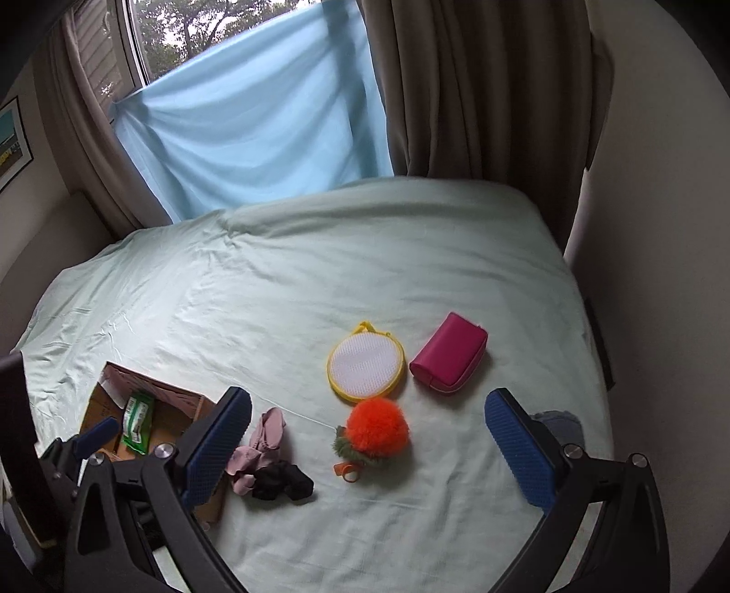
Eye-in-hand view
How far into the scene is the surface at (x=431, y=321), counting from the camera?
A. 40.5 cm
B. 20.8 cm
A
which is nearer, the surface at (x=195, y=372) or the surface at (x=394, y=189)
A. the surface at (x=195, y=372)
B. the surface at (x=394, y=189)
A
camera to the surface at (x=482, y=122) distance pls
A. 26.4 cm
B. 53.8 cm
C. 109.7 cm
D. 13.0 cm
B
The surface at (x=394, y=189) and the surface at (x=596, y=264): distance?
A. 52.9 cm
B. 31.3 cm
A
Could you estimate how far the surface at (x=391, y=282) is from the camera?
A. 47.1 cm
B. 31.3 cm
A
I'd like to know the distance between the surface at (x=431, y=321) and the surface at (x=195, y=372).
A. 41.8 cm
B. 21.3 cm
A
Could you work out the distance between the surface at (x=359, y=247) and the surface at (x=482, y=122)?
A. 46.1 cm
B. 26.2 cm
A
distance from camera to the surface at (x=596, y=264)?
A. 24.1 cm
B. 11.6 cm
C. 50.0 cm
C
